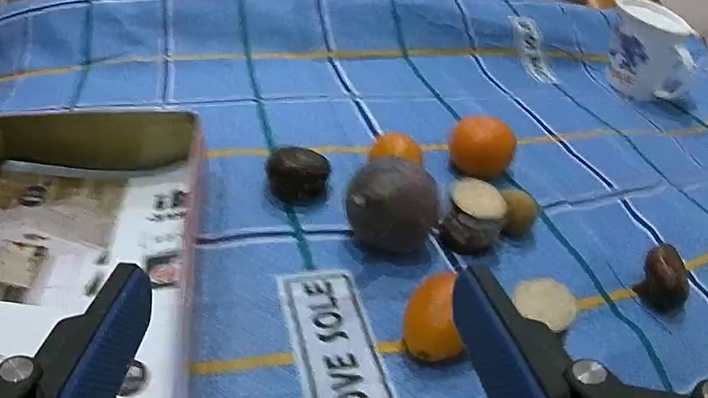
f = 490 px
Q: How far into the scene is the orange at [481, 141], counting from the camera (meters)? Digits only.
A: 0.303
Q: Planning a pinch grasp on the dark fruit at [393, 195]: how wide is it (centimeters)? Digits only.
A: 4.7
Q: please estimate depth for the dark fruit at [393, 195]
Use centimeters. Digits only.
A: 23.2
